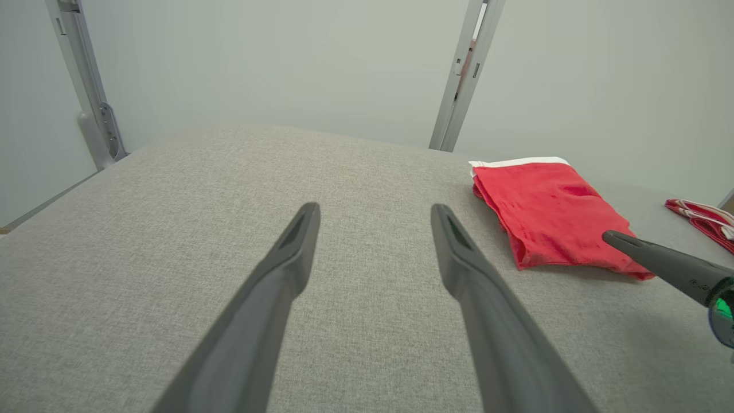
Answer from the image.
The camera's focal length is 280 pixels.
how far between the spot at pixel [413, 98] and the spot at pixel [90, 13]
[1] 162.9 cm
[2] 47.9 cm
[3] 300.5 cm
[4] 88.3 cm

4

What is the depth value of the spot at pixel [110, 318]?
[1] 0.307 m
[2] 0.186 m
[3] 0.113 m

2

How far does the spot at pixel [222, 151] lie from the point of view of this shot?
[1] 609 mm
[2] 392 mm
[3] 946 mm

2

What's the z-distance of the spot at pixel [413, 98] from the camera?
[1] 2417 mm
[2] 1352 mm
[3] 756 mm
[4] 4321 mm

3

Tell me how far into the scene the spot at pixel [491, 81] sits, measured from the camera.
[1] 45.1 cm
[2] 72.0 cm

2

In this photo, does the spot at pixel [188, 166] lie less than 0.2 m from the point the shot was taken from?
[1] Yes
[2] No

2

